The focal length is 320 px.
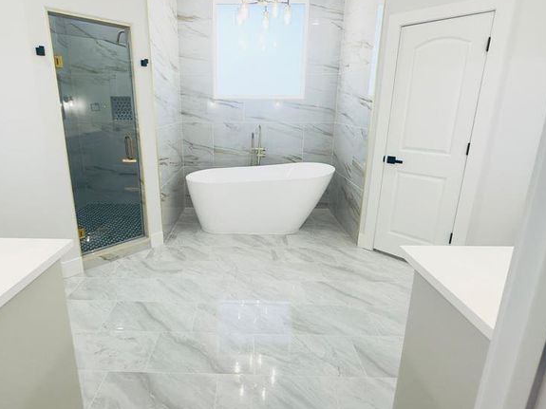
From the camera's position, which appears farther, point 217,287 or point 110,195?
point 110,195

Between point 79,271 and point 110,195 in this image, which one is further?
point 110,195

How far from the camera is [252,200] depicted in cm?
343

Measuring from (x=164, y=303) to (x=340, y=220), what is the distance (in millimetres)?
2385

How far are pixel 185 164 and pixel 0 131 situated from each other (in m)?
2.24

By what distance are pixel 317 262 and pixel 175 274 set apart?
132 centimetres

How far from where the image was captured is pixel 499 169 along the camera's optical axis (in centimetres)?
258

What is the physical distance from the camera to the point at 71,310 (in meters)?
2.25

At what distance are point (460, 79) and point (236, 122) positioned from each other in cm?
245

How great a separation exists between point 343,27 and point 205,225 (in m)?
2.91

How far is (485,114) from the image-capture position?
2526 millimetres

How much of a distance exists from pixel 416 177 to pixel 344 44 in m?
1.95

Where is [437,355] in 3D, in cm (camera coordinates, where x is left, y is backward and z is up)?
(-52, -113, -48)

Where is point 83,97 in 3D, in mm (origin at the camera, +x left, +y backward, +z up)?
(2148, -3318, 1215)

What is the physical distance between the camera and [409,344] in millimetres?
1307

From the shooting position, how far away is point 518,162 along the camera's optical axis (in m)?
2.51

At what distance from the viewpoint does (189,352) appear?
198cm

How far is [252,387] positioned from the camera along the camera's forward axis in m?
1.80

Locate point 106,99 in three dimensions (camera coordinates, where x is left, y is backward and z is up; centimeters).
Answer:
(181, -322, 115)

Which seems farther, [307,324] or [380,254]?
[380,254]

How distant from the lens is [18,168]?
221cm

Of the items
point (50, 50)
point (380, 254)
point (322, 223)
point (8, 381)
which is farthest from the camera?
point (322, 223)

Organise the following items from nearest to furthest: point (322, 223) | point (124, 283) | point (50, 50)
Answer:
point (50, 50), point (124, 283), point (322, 223)
